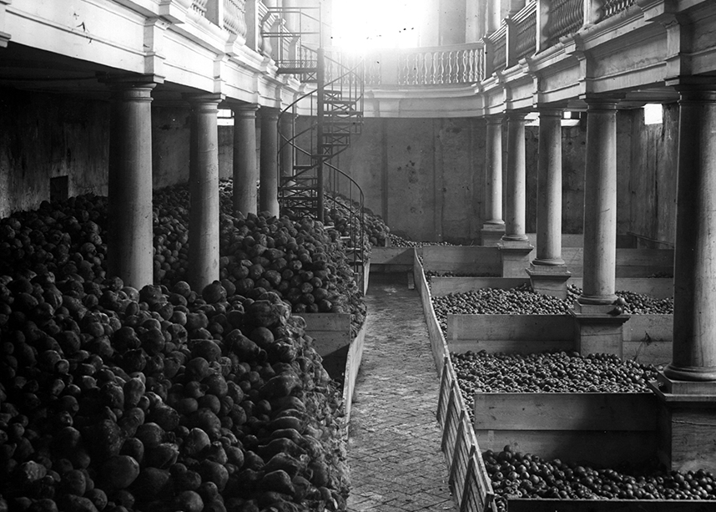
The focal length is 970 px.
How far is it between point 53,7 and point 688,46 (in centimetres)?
550

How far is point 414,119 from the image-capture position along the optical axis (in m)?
27.1

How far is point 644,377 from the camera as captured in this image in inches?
470

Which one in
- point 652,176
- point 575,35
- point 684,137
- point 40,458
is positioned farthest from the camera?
point 652,176

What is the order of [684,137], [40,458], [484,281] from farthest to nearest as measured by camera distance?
[484,281] → [684,137] → [40,458]

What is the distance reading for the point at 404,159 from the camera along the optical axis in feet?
89.5

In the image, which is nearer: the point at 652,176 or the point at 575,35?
the point at 575,35

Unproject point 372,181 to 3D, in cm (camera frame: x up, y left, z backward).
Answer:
(207, -41, -2722)

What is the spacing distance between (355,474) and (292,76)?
13.0 m

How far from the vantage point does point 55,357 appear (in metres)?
7.03

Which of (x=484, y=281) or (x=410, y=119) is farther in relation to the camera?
(x=410, y=119)

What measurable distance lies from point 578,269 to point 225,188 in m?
8.39

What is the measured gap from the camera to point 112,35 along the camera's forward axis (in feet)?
26.4

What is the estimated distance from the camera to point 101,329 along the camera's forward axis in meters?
7.73

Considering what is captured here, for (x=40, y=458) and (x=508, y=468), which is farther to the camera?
(x=508, y=468)

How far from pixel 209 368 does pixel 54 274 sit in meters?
3.00

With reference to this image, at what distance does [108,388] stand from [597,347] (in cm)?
803

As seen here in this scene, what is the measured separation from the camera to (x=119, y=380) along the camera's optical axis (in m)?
7.08

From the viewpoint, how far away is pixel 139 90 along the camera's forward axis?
939 cm

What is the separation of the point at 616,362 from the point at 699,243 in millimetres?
3912

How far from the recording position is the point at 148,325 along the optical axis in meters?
8.13

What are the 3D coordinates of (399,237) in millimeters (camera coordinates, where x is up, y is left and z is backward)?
(502, -1132, -26687)

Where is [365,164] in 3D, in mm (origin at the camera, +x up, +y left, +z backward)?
(2533, -198, -27204)
